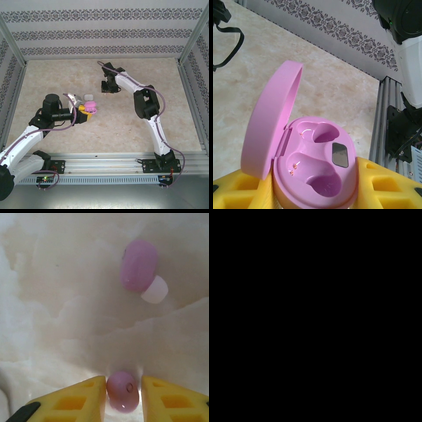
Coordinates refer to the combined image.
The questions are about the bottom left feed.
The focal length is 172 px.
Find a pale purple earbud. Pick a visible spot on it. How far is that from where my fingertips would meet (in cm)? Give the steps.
Where the fingertips would meet: pixel (124, 384), depth ~ 9.3 cm
Pale purple earbud: pixel (122, 391), depth ~ 8.7 cm
Ahead = object depth - fingertip depth = 8.7 - 9.3 = -0.6 cm
Right of the fingertips ~ -0.1 cm
Down from the fingertips ~ 0.2 cm
Distance = sqrt(ahead**2 + right**2 + down**2) = sqrt((-0.6)**2 + (-0.1)**2 + 0.2**2) = 0.6 cm
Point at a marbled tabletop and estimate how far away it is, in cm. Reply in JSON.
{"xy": [49, 322], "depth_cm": 10.1}
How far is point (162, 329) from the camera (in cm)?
8.6
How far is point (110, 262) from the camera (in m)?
0.084
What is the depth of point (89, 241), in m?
0.085
